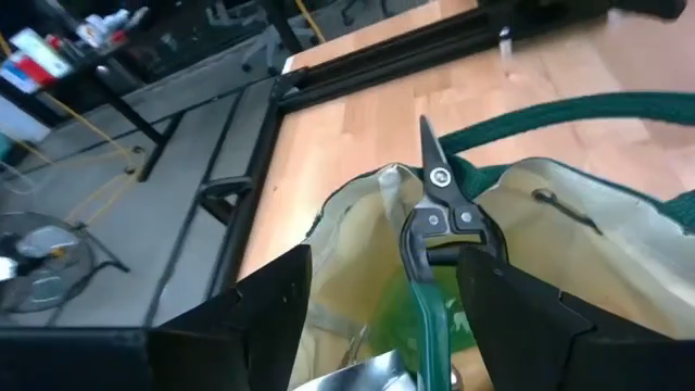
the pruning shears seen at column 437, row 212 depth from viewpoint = 14.5 centimetres.
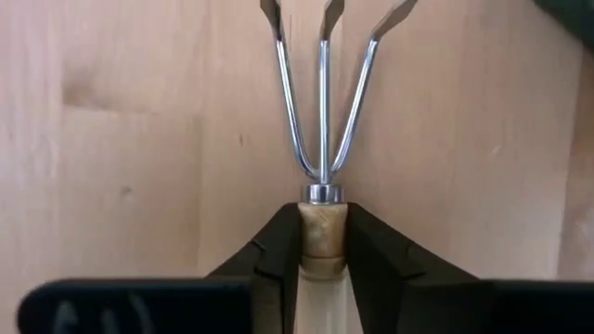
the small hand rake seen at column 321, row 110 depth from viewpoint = 10.2 centimetres.
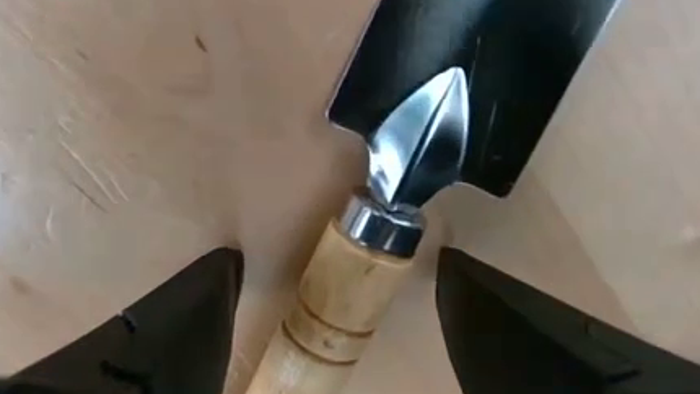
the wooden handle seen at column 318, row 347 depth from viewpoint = 9.4 centimetres.
